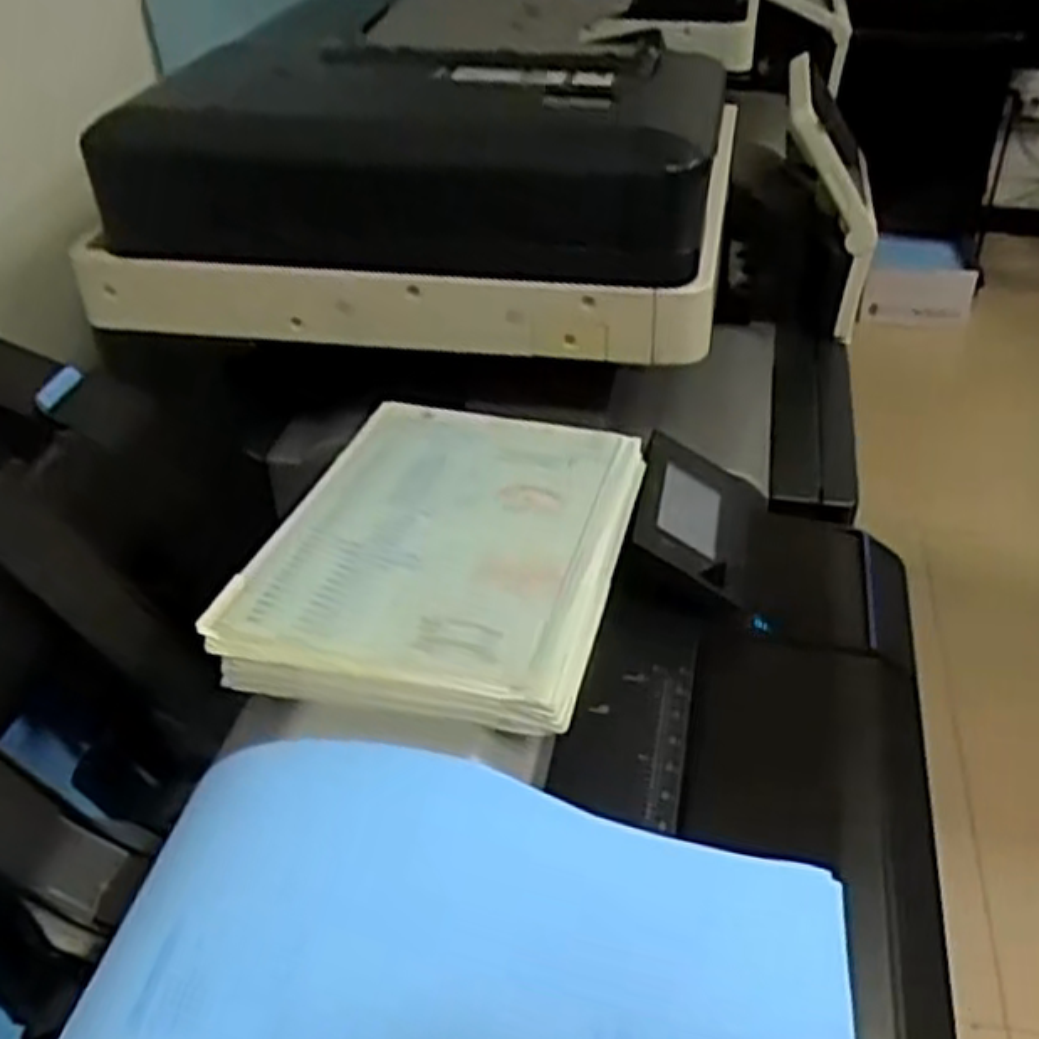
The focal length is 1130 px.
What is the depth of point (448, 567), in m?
0.762
